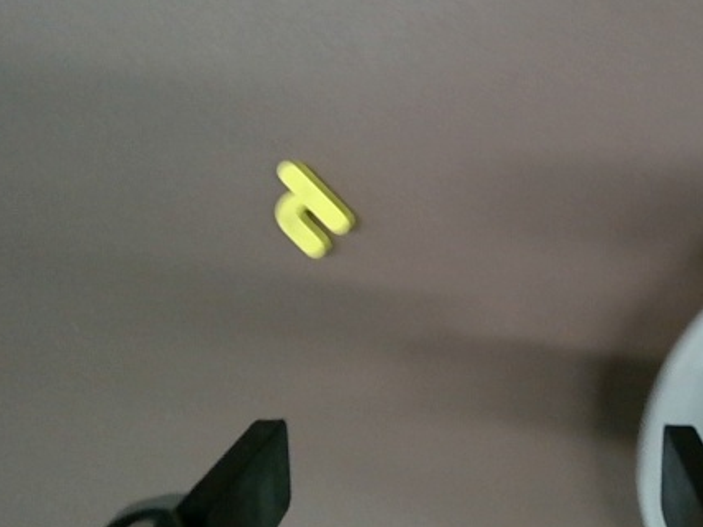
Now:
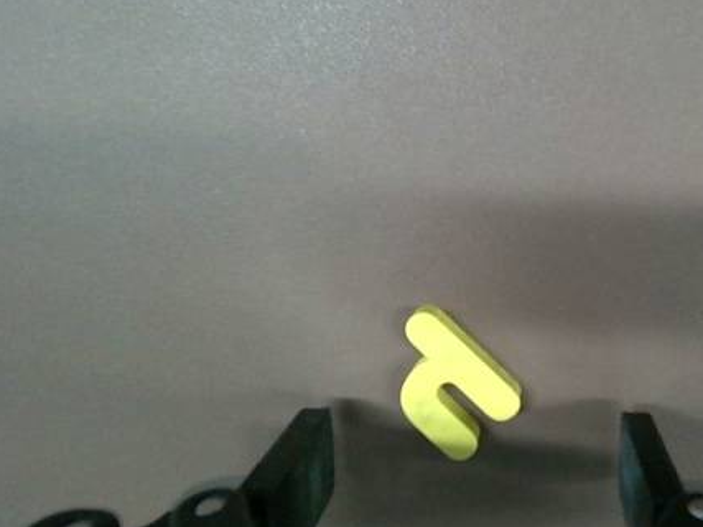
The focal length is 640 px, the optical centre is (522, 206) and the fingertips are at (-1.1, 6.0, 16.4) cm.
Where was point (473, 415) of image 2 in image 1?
[323, 230]
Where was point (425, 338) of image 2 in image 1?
[291, 180]
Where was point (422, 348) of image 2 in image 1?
[289, 186]
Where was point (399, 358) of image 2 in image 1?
[275, 190]
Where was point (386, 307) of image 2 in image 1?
[266, 159]
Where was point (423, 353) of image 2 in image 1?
[290, 189]
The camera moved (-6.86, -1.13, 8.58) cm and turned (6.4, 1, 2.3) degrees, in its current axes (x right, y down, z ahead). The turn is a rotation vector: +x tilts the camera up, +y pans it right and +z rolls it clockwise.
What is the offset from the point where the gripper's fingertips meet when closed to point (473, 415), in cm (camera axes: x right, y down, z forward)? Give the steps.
In image 1: (323, 230)
Lens distortion: small
Corrected for the turn = (323, 230) rotated by (-6.4, -1, -2.3) degrees = (311, 311)
Disparity in x = 311 - 473 = -162 px
Pixels from centre = 311 - 522 = -211 px
Depth = (focal length * move right - pixels from centre * move ahead) / disparity = (640 * (-6.86) - (-211) * 8.58) / (-162) = (-4390.4 - (-1810.38)) / (-162) = -2580.02 / (-162) = 15.9 cm
Right of the camera = (x - centre x) * depth / focal length = (473 - 522) * 15.9 / 640 = -1.2 cm
Down from the camera = (y - centre y) * depth / focal length = (415 - 206) * 15.9 / 640 = 5.2 cm
From the fingertips = (right, down, depth) - fingertips = (-1.2, 5.2, 15.9) - (-1.1, 6.0, 16.4) = (-0.1, -0.8, -0.5) cm
Is that point where the fingertips would close? yes
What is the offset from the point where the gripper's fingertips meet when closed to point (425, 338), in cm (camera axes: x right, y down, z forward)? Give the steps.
In image 1: (291, 180)
Lens distortion: small
Corrected for the turn = (291, 180) rotated by (-6.4, -1, -2.3) degrees = (278, 261)
Disparity in x = 278 - 425 = -147 px
Pixels from centre = 278 - 522 = -244 px
Depth = (focal length * move right - pixels from centre * move ahead) / disparity = (640 * (-6.86) - (-244) * 8.58) / (-147) = (-4390.4 - (-2093.52)) / (-147) = -2296.88 / (-147) = 15.6 cm
Right of the camera = (x - centre x) * depth / focal length = (425 - 522) * 15.6 / 640 = -2.4 cm
Down from the camera = (y - centre y) * depth / focal length = (338 - 206) * 15.6 / 640 = 3.2 cm
From the fingertips = (right, down, depth) - fingertips = (-2.4, 3.2, 15.6) - (-1.1, 6.0, 16.4) = (-1.3, -2.8, -0.8) cm
Is that point where the fingertips would close? no
